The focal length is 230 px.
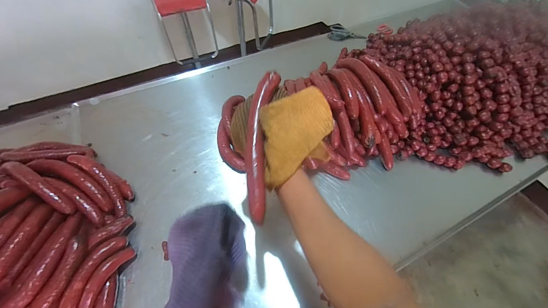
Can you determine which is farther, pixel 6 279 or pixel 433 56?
pixel 433 56

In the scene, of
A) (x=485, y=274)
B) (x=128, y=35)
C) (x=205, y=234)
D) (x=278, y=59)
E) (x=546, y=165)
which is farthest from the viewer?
(x=128, y=35)

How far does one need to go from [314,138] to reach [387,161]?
0.490 m

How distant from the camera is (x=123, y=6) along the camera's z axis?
1791 mm

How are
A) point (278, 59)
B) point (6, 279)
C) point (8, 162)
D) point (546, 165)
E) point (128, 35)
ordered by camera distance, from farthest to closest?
point (128, 35) → point (278, 59) → point (546, 165) → point (8, 162) → point (6, 279)

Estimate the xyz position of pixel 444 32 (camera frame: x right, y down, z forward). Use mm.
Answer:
(630, -449, 853)

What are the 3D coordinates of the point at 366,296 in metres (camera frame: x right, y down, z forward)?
(0.133, 0.203, 0.329)

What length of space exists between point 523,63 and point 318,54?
839 mm

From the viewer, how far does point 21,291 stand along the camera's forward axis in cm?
50.1

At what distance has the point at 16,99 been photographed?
1.806m

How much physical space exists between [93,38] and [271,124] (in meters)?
2.225

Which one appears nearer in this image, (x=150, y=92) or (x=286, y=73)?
(x=150, y=92)

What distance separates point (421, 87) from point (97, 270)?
3.746 ft

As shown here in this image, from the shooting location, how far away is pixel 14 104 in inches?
71.08

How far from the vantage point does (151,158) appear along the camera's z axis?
2.714 ft

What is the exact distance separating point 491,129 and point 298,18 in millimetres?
2067

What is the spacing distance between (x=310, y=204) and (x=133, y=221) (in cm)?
57.0

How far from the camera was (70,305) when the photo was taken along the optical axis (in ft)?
1.753

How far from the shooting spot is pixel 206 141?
2.885 ft

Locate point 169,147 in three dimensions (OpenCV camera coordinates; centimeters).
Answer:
(-38.6, -2.5, 85.3)

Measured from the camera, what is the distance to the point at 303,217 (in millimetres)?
392

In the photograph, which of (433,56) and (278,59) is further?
(278,59)

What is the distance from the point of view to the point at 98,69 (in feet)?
6.444
